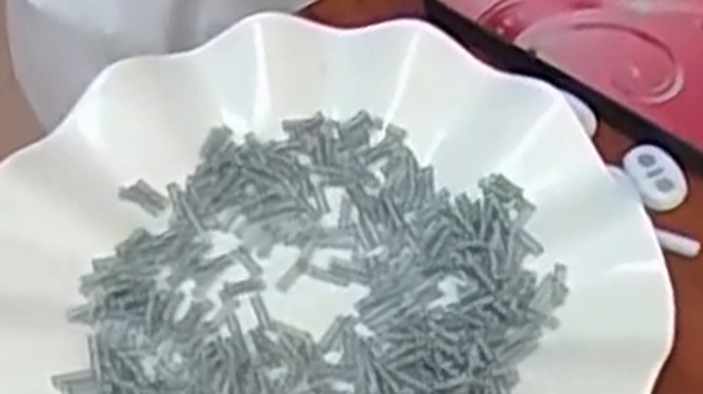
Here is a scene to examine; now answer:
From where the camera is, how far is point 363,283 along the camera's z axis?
343 mm

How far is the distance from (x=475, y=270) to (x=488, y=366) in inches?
1.24

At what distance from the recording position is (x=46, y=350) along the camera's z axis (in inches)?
12.77

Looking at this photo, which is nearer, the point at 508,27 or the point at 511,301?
the point at 511,301

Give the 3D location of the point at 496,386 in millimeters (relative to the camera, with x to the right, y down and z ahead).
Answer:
(38, 50, 315)

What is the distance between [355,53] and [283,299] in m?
0.085

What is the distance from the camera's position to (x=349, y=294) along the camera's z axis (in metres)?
0.340

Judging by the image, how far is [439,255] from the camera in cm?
34.4

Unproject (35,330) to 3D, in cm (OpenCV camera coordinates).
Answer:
(-8.6, 3.6, 32.7)

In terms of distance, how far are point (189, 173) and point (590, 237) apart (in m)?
0.120

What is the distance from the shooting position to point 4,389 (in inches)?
12.30

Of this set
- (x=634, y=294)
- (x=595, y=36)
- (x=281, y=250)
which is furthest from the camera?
(x=595, y=36)

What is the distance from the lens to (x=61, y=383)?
12.62 inches

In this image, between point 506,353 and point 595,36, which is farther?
point 595,36

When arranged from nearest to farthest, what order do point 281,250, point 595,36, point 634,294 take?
point 634,294
point 281,250
point 595,36

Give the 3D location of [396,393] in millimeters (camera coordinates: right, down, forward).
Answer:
(12, 52, 318)

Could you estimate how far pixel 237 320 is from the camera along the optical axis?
1.107 ft

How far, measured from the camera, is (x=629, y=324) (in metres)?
0.310

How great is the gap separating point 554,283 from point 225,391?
0.095m

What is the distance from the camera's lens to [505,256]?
0.339 metres

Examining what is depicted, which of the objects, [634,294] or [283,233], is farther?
[283,233]

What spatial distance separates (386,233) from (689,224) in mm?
91
